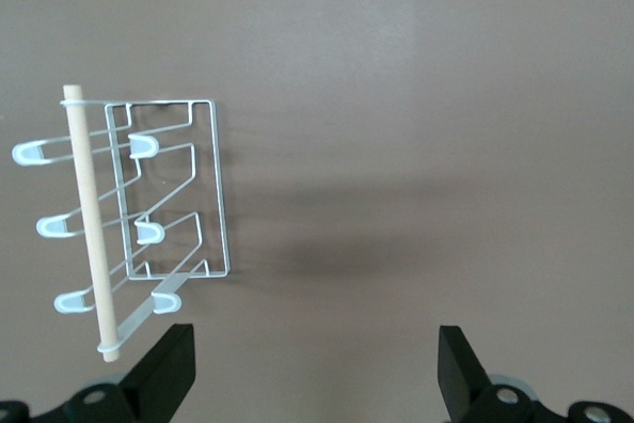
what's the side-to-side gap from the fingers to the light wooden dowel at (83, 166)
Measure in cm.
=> It comes to 20.9 centimeters left.
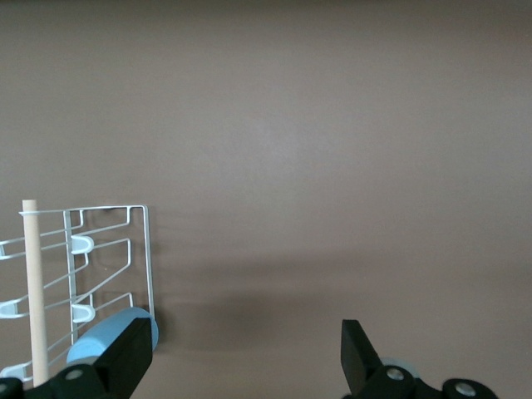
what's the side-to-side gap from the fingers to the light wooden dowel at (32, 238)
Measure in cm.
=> It comes to 24.5 centimeters left.
